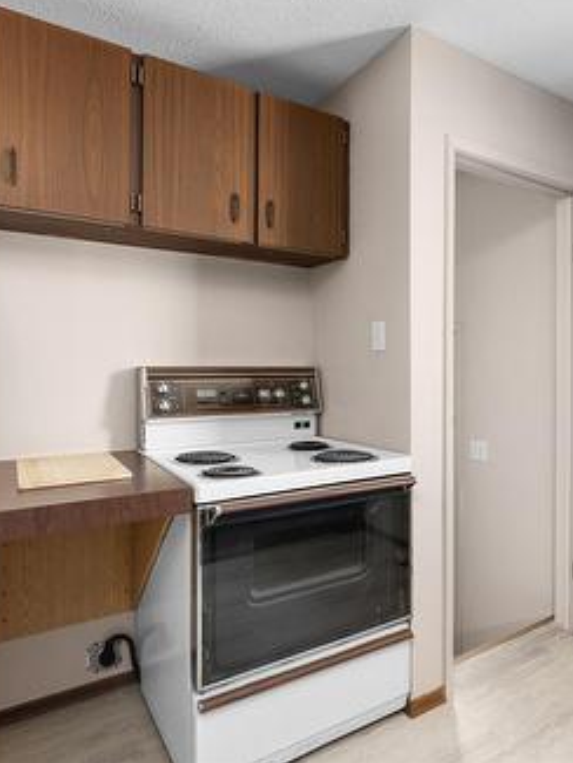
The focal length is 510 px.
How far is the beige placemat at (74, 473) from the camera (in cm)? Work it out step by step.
Opposite edges: (16, 475), (124, 464)
Actual span: about 34.1 cm
Span in the image = sqrt((124 - 16)^2 + (475 - 464)^2) = 109 px
Depth = focal length * actual span / span in the image = 510 * 34.1 / 109 = 159.6 cm
